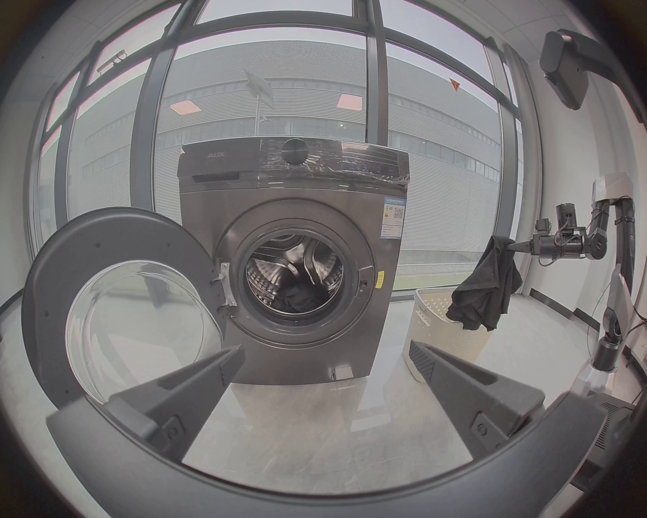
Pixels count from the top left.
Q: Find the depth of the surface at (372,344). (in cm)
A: The camera is 57.8 cm from the surface at (372,344).
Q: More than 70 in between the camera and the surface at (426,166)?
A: No
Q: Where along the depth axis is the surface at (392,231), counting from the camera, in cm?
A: 44.6 cm, roughly.
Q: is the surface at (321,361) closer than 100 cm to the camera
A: Yes
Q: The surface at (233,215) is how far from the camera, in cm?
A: The depth is 38.1 cm.
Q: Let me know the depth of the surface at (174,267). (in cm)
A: I'd estimate 27.1 cm.
